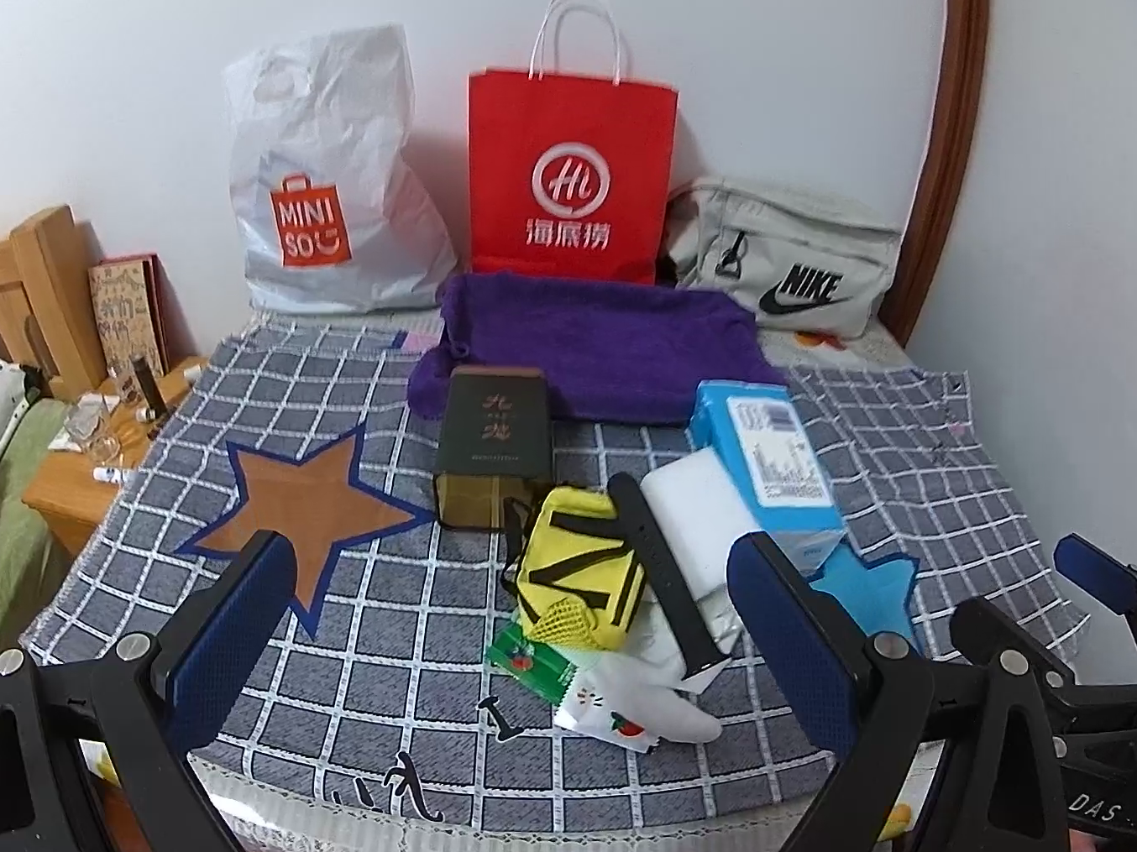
> In the sentence 'the yellow pouch is ___ than the white Miniso bag at pixel 337,223', which word makes the sentence false, smaller or bigger?
bigger
> Suppose the right arm holds the yellow pouch and the left arm holds the white Miniso bag at pixel 337,223, each across its width. Which arm has its fingers closer together, left arm or right arm?
right arm
